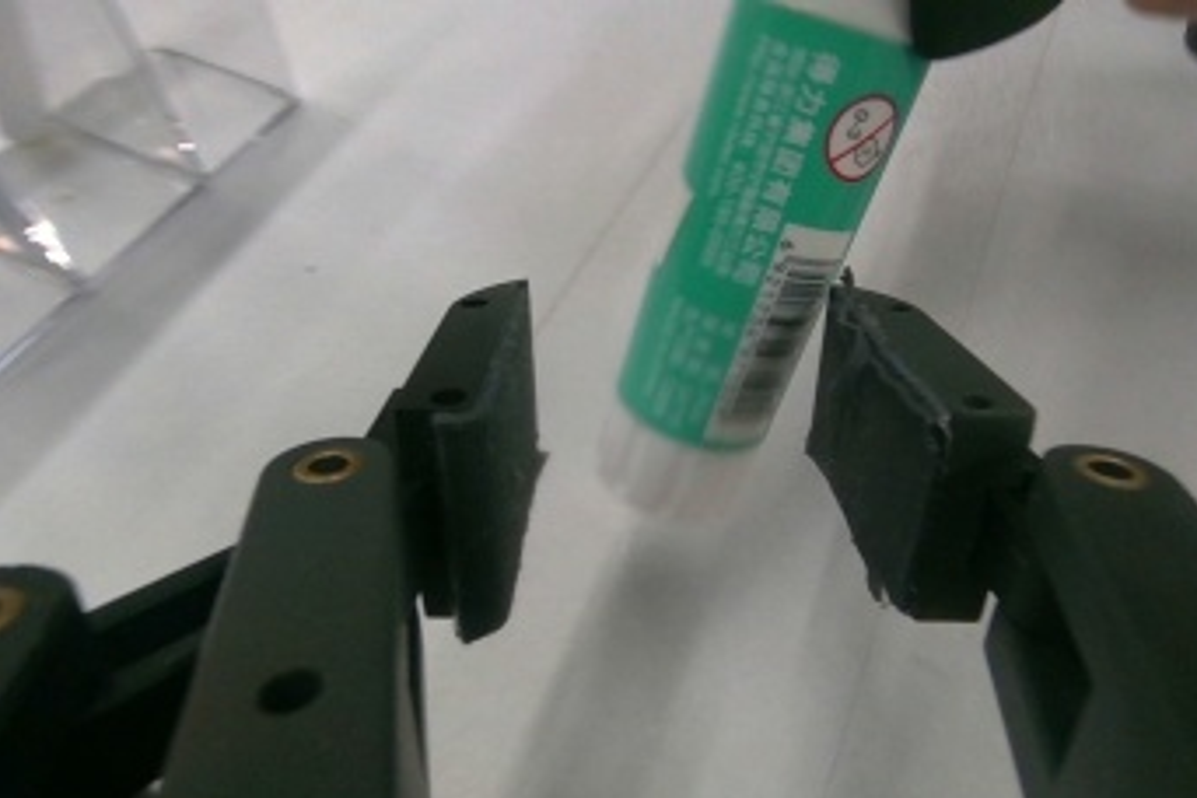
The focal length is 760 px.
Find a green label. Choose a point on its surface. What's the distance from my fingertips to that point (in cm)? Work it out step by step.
Where the fingertips would meet: pixel (660, 387), depth ≈ 10.8 cm
Green label: pixel (792, 190), depth ≈ 10.9 cm
Forward = object depth − fingertip depth = 10.9 − 10.8 = 0.1 cm
Right of the fingertips ≈ 1.9 cm
Down from the fingertips ≈ -2.8 cm
Straight-line distance = √(forward² + right² + down²) = √(0.1² + 1.9² + (-2.8)²) = 3.4 cm
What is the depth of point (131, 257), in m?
0.187
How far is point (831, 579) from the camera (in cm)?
15.0
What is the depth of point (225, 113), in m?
0.213
